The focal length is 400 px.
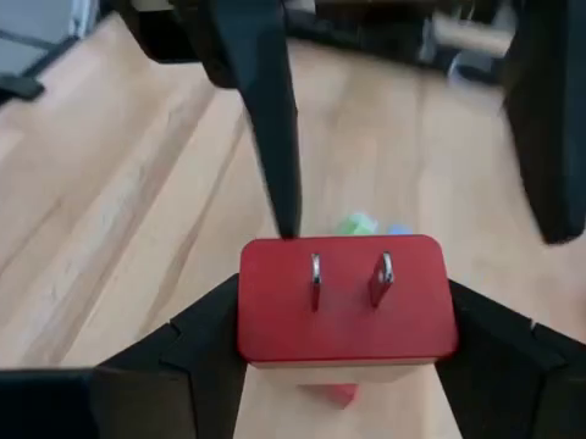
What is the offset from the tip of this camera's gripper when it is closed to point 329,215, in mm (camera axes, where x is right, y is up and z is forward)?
(19, 22, 230)

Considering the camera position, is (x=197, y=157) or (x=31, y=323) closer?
(x=31, y=323)

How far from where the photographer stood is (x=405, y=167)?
389 millimetres

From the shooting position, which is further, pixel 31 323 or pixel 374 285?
pixel 31 323

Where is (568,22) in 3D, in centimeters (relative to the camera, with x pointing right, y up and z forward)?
(5.6, 4.0, 7.9)

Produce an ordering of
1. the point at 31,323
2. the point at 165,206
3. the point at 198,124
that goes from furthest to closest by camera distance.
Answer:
the point at 198,124 > the point at 165,206 > the point at 31,323

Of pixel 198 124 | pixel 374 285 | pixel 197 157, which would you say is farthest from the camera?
pixel 198 124

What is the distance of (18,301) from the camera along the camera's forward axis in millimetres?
260

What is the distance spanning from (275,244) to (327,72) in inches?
17.31

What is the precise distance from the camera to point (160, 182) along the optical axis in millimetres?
339

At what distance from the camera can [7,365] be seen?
0.235 m

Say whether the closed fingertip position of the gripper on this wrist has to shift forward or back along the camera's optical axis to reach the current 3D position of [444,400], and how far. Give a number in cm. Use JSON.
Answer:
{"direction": "forward", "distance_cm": 14.3}

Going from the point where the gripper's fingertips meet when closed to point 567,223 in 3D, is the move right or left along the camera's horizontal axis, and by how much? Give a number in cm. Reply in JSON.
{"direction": "right", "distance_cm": 4.3}

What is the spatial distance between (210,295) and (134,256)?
0.226 meters

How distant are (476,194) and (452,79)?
0.672ft

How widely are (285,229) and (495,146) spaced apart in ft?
1.369

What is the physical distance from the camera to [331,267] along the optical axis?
80 millimetres

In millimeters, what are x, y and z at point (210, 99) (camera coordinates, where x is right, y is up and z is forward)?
(-88, 128, 420)

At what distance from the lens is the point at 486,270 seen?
0.322m

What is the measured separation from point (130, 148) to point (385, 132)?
256 millimetres

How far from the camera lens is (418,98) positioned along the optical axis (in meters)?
0.470

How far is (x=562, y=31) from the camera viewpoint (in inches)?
3.19

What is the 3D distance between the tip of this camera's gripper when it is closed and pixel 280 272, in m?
0.033

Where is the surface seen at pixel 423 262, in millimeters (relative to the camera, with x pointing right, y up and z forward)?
(26, -9, 80)

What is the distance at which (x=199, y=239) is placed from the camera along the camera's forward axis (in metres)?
0.307

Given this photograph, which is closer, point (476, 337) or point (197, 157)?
point (476, 337)
